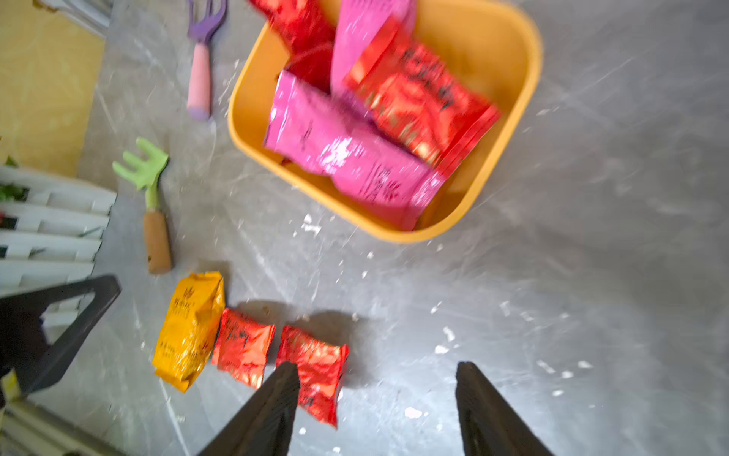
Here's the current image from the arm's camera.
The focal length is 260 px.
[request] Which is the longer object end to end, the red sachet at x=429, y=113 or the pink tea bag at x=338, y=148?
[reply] the pink tea bag
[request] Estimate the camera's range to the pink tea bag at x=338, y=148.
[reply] 18 cm
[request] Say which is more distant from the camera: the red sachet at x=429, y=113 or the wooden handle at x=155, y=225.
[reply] the wooden handle
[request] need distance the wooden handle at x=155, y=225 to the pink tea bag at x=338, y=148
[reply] 31 cm
